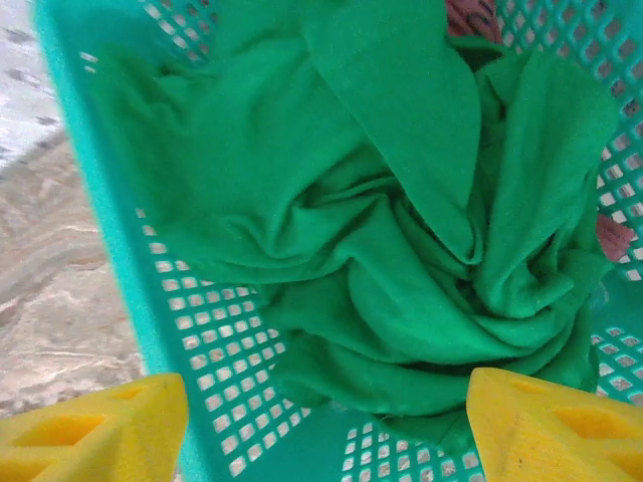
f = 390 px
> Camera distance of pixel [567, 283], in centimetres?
Roughly 14.9 cm.
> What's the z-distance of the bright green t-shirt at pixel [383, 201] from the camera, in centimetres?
Depth: 16.9 cm.
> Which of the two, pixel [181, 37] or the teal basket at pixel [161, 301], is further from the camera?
Pixel [181, 37], it's more distant.
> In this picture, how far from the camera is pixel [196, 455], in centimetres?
It's about 17.3 cm away.
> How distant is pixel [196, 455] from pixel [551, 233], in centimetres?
Just about 17.4 cm.
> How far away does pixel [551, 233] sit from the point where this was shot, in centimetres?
Pixel [551, 233] sits about 14.3 cm away.
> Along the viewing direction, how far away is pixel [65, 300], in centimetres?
32.8 cm, roughly.
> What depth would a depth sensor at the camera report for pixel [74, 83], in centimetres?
Its depth is about 21.0 cm.
